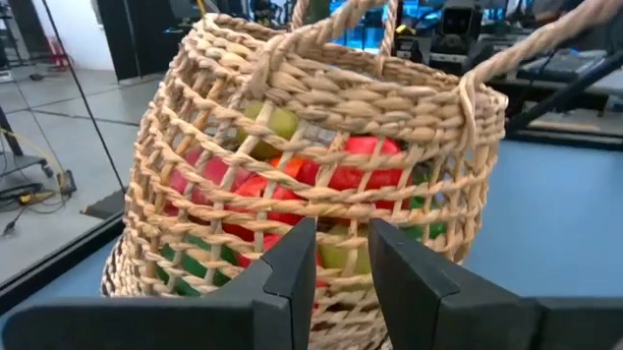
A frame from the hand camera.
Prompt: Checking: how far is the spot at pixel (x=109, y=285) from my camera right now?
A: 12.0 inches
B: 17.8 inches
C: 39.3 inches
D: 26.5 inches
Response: A

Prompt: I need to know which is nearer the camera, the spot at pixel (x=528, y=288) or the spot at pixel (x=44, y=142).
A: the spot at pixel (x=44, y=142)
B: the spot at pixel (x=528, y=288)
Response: B

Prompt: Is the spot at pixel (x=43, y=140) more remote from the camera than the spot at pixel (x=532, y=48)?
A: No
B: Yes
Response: B

